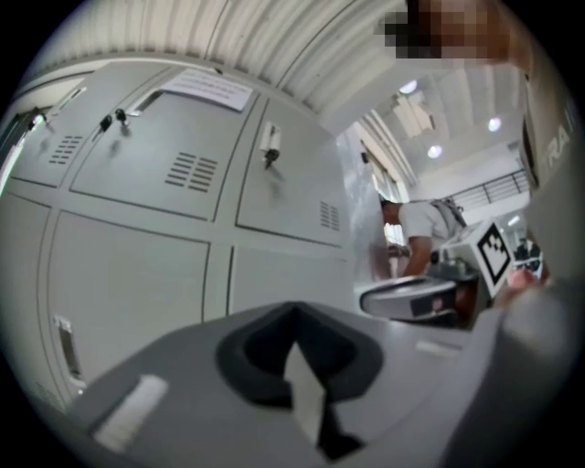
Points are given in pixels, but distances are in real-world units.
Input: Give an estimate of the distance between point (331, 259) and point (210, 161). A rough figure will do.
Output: 29 cm
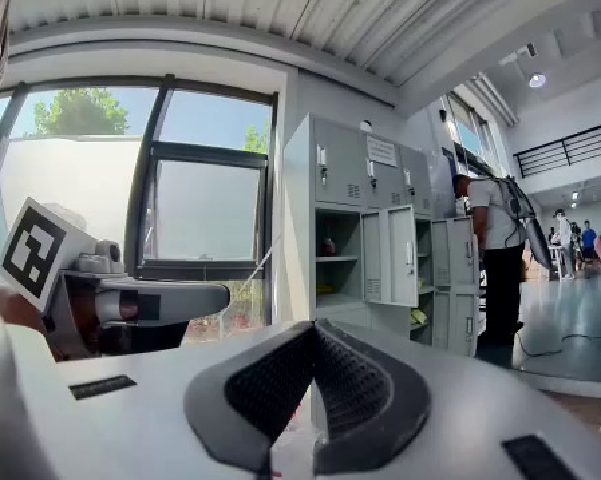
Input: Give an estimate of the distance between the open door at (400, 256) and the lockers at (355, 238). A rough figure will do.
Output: 26 cm
